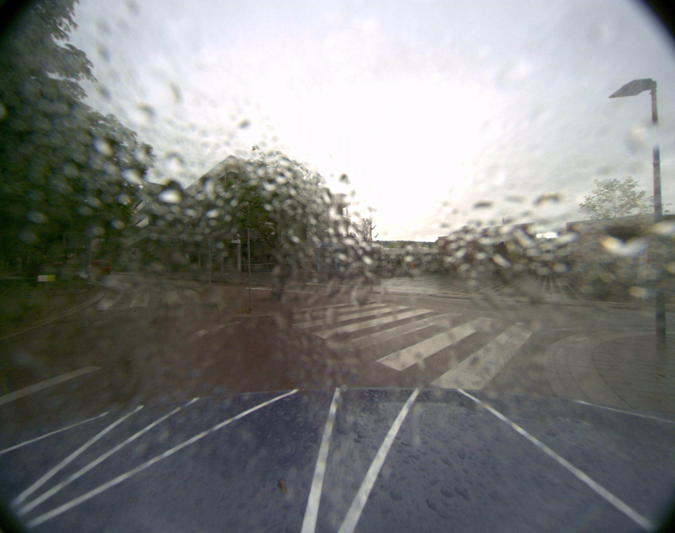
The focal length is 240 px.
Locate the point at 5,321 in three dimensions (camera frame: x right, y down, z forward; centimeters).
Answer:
(-759, 119, 539)

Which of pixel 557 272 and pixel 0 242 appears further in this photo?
pixel 557 272

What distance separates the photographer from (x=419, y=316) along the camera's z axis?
887cm

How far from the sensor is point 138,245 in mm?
53160

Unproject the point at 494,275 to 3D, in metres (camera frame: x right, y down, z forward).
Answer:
(40.15, 1.65, 61.17)

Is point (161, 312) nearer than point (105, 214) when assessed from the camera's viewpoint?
Yes

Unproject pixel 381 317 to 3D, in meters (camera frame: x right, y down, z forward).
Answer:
(1.55, 1.75, 8.62)

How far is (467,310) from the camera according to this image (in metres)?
10.4

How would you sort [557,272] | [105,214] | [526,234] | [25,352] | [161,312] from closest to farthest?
1. [25,352]
2. [161,312]
3. [105,214]
4. [557,272]
5. [526,234]

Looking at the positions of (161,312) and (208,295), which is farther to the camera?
(208,295)

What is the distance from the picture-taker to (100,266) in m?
32.0

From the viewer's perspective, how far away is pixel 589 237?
142ft

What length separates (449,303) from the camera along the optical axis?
12847 mm

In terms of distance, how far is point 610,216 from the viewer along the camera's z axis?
554 inches

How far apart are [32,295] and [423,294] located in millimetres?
17611

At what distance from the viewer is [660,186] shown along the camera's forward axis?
545 centimetres

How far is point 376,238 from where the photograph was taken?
77.9ft

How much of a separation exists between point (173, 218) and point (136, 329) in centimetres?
5174

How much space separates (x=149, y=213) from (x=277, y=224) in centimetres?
4047

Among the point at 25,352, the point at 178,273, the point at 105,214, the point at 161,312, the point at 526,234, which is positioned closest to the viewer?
the point at 25,352

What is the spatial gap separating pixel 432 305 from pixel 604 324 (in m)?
5.93

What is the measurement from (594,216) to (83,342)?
2417 centimetres

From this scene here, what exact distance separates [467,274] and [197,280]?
5795 cm
